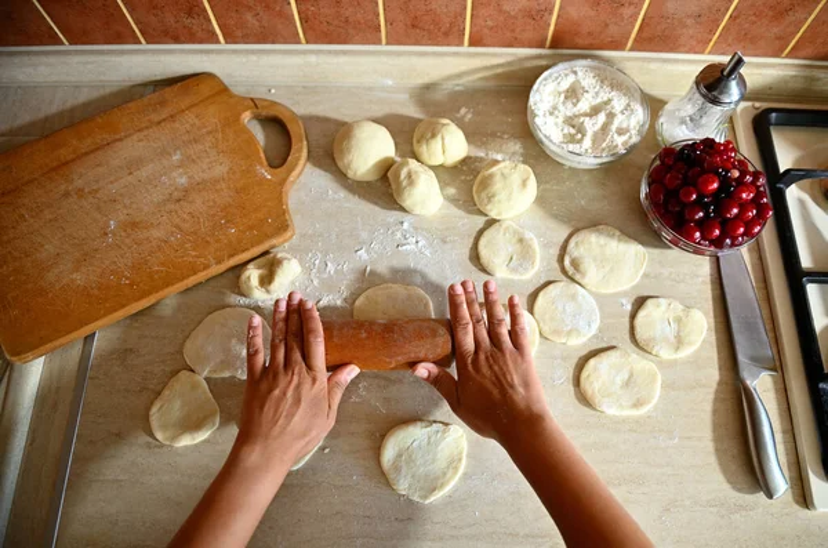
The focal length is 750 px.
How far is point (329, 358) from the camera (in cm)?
77.1
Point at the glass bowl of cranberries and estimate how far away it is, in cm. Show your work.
Position in the image: (705, 196)
Opposite edges: (645, 174), (766, 220)
Span in pixels = √((766 - 645)² + (220 - 174)²) = 129 px
Actual span ≈ 14.0 cm
Depth = focal length · actual span / span in pixels = 750 · 14.0 / 129 = 81.4 cm
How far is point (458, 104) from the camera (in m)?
0.948
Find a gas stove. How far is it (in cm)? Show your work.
Position in the image: (798, 267)
Opposite edges: (781, 106), (817, 507)
Span in pixels = √((817 - 781)² + (507 - 106)²) = 403 px
Actual span ≈ 46.4 cm
Depth = focal length · actual span / span in pixels = 750 · 46.4 / 403 = 86.4 cm
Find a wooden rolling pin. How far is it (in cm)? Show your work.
Position in the image: (388, 343)
Opposite edges: (324, 344), (451, 343)
Span in pixels = √((451 - 324)² + (344 - 343)²) = 127 px
Actual span ≈ 13.0 cm
Depth = focal length · actual span / span in pixels = 750 · 13.0 / 127 = 76.8 cm
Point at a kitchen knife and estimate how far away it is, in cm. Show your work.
Position in the image: (752, 367)
Opposite edges: (733, 254), (774, 497)
Span in pixels = √((774 - 733)² + (497 - 254)²) = 246 px
Actual span ≈ 27.3 cm
Depth = focal length · actual span / span in pixels = 750 · 27.3 / 246 = 83.2 cm
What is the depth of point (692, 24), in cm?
87.0
